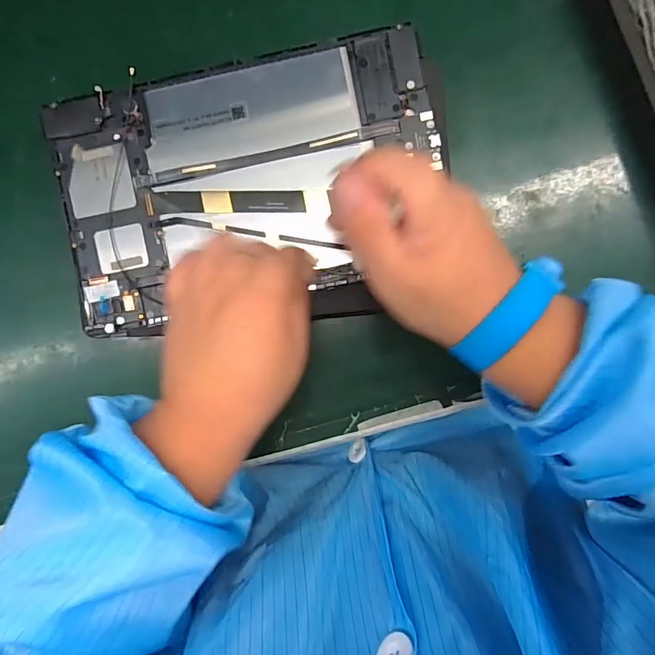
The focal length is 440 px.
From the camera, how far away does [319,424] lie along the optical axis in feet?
1.017

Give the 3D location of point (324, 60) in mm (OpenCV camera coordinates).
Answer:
(-2, -167, 275)

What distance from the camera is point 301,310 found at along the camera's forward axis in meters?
0.248

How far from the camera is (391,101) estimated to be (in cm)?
27.1

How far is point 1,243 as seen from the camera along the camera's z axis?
12.93 inches

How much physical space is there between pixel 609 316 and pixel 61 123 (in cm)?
33.3

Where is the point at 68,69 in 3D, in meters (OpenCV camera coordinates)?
(-0.178, -0.178, 0.305)

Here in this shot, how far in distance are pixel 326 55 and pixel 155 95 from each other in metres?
0.111

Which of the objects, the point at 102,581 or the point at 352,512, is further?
the point at 352,512

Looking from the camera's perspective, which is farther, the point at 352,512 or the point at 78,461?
the point at 352,512

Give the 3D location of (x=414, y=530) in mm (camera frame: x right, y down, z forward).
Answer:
(54, 125, 267)

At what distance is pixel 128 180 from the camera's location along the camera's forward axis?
283mm

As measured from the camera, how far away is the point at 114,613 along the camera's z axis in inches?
7.63

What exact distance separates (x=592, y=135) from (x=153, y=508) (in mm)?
349

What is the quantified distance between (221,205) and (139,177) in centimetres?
5.5

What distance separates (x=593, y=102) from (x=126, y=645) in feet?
1.369

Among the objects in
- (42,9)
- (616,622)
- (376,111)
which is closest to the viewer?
(616,622)

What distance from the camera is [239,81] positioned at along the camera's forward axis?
0.909 feet

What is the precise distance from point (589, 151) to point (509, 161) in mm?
54

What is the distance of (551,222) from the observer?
0.297 meters

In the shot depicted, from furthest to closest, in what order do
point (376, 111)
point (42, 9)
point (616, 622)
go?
point (42, 9) → point (376, 111) → point (616, 622)

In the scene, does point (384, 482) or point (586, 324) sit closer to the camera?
point (586, 324)

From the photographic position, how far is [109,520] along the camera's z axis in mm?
190
